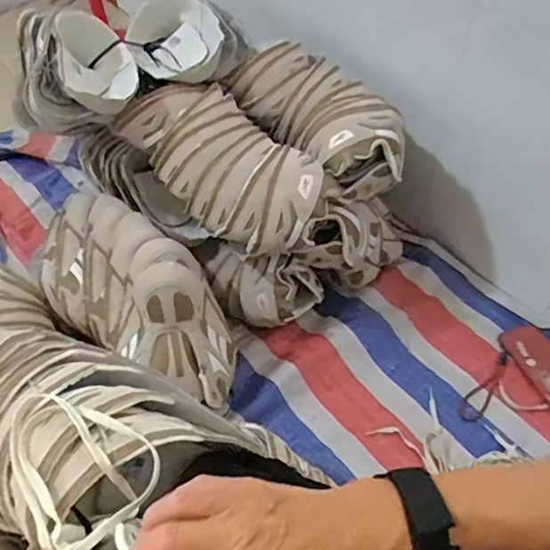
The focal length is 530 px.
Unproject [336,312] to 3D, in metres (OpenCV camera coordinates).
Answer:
(0.106, 0.065, 0.914)

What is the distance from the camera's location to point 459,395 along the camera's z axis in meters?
0.837

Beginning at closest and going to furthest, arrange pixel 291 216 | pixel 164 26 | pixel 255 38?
pixel 291 216
pixel 164 26
pixel 255 38

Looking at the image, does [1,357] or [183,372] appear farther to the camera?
[183,372]

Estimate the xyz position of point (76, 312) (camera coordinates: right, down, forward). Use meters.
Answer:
(-0.297, 0.057, 0.799)

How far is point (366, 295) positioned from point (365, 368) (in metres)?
0.163

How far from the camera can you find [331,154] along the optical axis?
777 mm

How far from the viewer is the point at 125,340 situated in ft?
2.457

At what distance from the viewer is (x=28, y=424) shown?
1.419 feet

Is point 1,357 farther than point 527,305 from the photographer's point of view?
No

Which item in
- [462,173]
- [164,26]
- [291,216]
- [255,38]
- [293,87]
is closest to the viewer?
[291,216]

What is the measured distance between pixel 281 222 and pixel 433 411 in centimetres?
37.5

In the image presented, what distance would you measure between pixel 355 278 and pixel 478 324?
8.85 inches

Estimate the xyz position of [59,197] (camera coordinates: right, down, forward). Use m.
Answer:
(-0.466, -0.168, 1.152)

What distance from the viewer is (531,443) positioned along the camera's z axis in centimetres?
77.3

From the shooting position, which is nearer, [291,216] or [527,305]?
[291,216]

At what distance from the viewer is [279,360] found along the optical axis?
2.801ft

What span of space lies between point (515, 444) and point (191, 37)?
83.3 centimetres

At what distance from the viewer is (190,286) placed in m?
0.743

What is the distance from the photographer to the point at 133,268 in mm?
765

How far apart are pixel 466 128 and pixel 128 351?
2.438 ft

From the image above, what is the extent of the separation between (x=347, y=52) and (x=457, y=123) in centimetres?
28.6

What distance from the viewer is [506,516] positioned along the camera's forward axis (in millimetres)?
310
